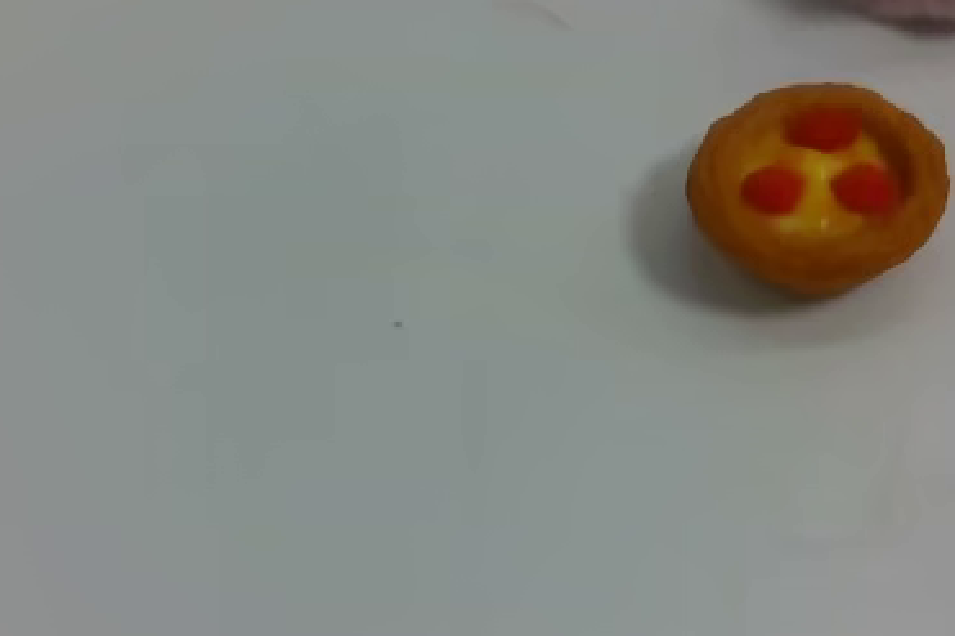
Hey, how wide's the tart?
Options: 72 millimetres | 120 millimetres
72 millimetres

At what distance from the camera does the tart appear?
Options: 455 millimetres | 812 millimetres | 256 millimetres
455 millimetres

